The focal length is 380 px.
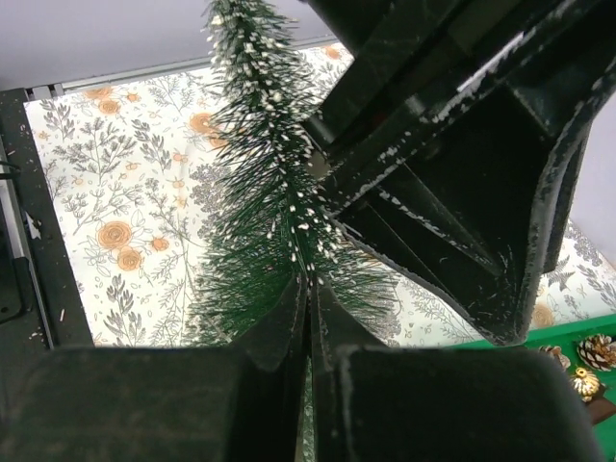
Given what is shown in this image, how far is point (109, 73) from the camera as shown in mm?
624

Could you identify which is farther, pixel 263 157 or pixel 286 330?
pixel 263 157

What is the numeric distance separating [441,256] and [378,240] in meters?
0.021

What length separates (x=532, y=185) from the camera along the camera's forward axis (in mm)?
92

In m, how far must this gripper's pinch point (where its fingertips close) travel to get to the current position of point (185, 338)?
0.311

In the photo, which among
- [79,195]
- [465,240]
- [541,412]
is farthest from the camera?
[79,195]

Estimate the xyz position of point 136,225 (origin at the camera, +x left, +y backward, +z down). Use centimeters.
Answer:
(22.3, -47.6, -1.2)

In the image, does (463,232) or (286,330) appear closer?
(286,330)

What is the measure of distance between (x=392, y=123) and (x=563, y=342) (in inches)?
20.17

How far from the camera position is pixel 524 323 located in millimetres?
122

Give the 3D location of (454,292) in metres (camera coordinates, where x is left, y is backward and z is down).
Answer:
(-0.049, -0.129, 0.020)

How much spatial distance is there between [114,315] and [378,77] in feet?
1.395

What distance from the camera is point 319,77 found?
0.676 meters

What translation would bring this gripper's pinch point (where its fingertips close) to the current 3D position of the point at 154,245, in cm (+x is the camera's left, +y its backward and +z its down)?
(19.4, -31.8, -0.6)

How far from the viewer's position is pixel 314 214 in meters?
0.134

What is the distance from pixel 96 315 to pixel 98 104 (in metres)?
0.328

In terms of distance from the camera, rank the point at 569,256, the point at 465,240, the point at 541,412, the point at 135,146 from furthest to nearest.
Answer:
the point at 569,256 → the point at 135,146 → the point at 465,240 → the point at 541,412

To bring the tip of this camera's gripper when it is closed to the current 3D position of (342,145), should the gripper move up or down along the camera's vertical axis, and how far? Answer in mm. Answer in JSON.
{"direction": "up", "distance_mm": 47}

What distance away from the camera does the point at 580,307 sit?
1.764 ft

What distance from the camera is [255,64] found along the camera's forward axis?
0.393 feet

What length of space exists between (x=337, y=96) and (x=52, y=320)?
450mm

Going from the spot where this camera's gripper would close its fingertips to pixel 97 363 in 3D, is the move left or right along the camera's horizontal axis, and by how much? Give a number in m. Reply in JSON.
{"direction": "left", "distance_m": 0.017}

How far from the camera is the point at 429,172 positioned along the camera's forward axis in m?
0.109

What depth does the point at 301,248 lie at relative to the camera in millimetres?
134

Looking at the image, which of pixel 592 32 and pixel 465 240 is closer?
pixel 592 32

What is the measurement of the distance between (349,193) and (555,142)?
52mm

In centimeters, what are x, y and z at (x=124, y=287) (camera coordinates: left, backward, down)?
(21.8, -43.7, 6.1)
